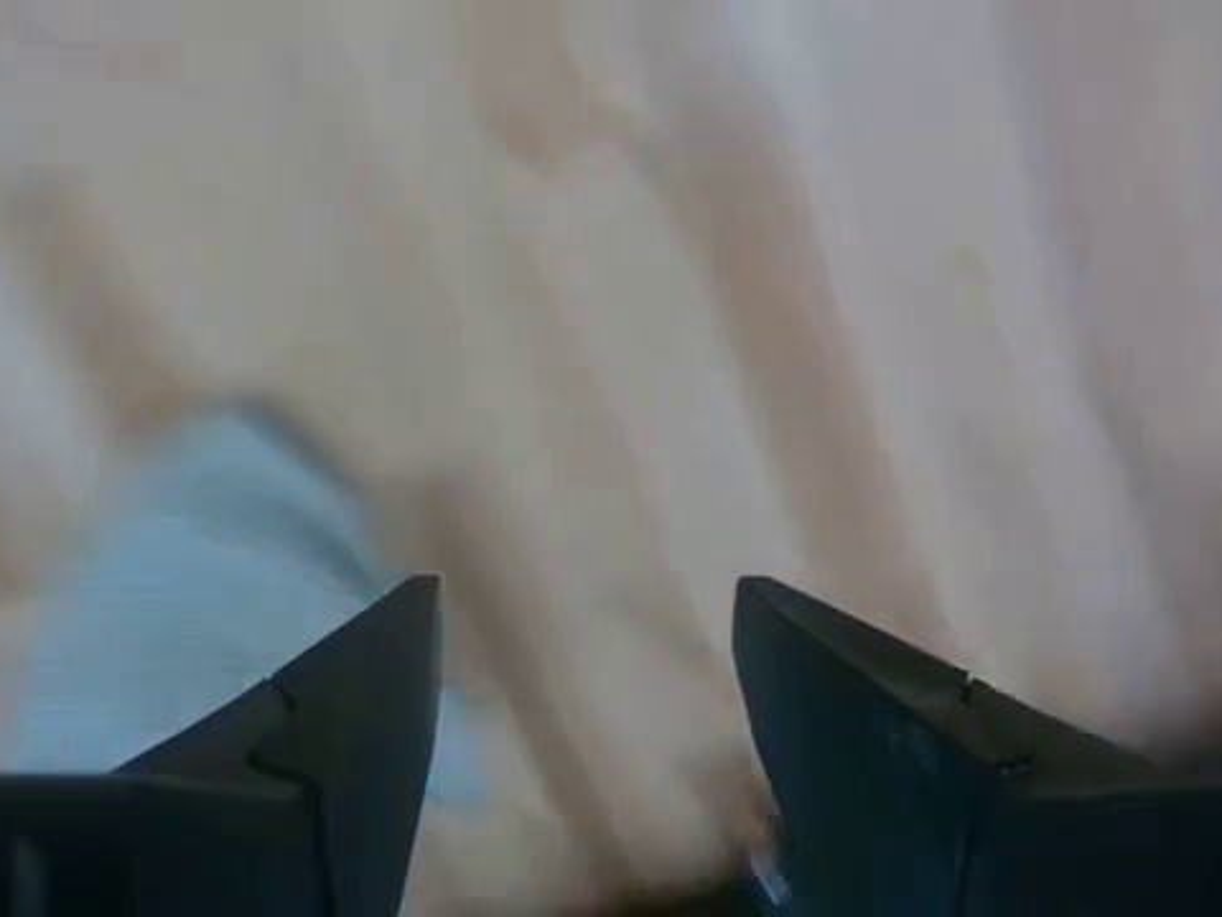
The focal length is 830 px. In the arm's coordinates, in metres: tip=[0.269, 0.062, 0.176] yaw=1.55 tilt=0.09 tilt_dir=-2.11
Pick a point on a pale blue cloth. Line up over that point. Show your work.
Pale blue cloth: at (189, 625)
Spot straight below the gripper: (584, 350)
Error right in the picture ~ -0.153 m
Error up in the picture ~ -0.112 m
Picture right, in the arm's axes = (cos(yaw), sin(yaw)) = (cos(1.55), sin(1.55)) = (0.021, 1.000)
Picture up, in the arm's axes = (-sin(yaw), cos(yaw)) = (-1.000, 0.021)
Move = error right * picture right + error up * picture up = -0.153 * (0.021, 1.000) + (-0.112) * (-1.000, 0.021) = (0.109, -0.155) m
Target = tip + move = (0.269, 0.062) + (0.109, -0.155) = (0.378, -0.093) m
Distance to move = sqrt(0.109**2 + (-0.155)**2) = 0.189 m
Lined up already (within 0.02 m)? 0.189 >= 0.02, so no
